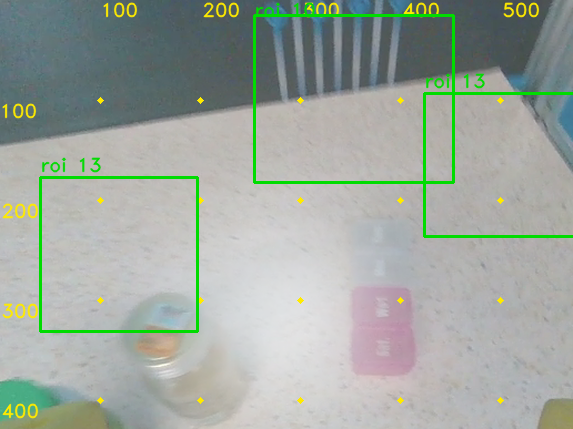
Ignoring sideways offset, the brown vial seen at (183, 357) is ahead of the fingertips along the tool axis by 4 inches.
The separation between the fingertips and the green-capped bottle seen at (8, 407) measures 6 inches.
